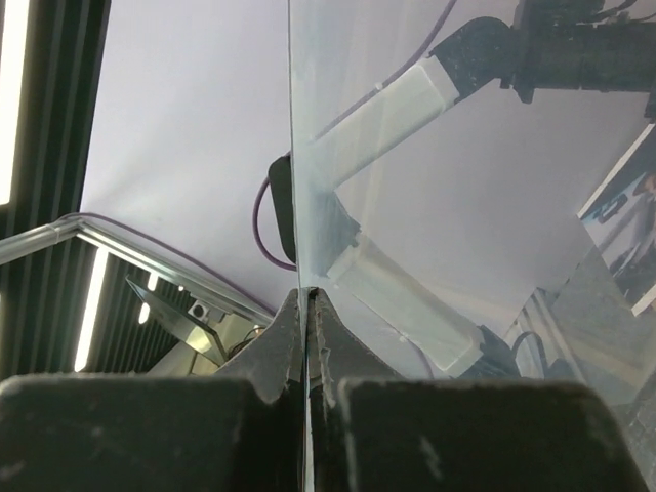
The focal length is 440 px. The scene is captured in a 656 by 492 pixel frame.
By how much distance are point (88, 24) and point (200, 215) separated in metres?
1.751

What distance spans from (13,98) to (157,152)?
4.789 ft

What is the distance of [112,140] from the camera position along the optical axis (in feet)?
2.968

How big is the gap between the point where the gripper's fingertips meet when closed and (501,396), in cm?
11.8

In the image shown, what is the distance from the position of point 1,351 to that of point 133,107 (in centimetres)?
245.2

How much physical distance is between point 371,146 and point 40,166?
221.8 centimetres

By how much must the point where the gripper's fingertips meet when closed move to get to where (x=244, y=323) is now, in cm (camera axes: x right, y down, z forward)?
(-17.3, 14.9, 79.7)

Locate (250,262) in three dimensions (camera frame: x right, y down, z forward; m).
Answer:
(-0.163, 0.035, 0.923)

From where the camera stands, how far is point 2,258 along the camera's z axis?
0.789 m

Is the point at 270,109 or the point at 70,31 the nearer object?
the point at 270,109

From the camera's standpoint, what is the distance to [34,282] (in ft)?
8.528

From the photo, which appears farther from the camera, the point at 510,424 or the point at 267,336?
the point at 267,336

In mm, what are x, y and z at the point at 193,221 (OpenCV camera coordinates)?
(-285, -51, 926)

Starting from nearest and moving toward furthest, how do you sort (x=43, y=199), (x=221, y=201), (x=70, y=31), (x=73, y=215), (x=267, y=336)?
(x=267, y=336)
(x=221, y=201)
(x=73, y=215)
(x=70, y=31)
(x=43, y=199)

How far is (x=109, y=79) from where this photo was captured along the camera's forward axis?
861 mm

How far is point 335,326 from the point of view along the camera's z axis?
0.352 ft

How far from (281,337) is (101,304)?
142.81 inches

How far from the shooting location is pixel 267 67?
785 mm

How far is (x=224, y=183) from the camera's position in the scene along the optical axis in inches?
34.65

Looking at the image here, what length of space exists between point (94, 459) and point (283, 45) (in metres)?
0.822

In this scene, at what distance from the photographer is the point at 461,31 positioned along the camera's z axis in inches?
16.81

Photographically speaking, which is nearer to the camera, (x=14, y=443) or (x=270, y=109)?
(x=14, y=443)

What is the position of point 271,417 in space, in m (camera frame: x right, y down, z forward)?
(-0.006, 0.017, 0.045)

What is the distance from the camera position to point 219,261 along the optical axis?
942mm

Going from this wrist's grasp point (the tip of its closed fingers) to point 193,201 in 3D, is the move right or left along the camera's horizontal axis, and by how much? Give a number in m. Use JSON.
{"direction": "left", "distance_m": 0.273}

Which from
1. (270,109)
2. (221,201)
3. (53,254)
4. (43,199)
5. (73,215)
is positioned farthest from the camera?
(53,254)

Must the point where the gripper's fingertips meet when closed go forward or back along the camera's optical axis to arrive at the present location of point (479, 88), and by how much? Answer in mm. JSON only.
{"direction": "forward", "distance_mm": 299}
